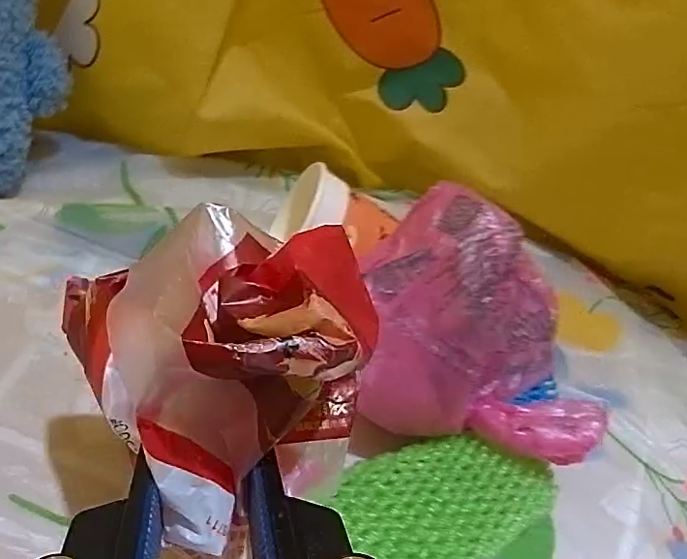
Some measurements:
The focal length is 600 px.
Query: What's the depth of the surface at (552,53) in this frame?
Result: It's roughly 389 mm from the lens.
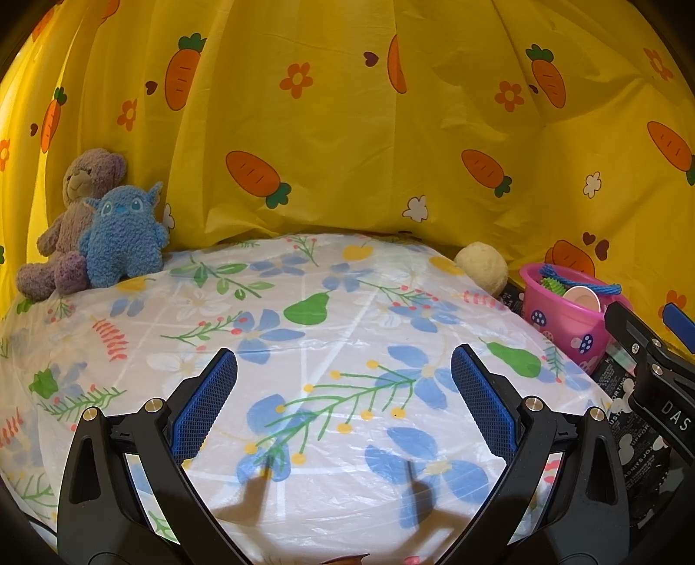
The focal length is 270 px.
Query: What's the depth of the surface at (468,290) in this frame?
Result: It's roughly 438 mm from the lens.
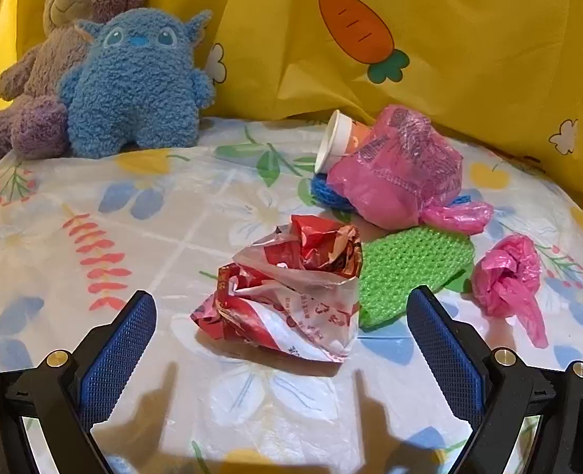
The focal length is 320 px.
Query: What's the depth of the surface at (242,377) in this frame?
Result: It's roughly 163 mm from the lens.
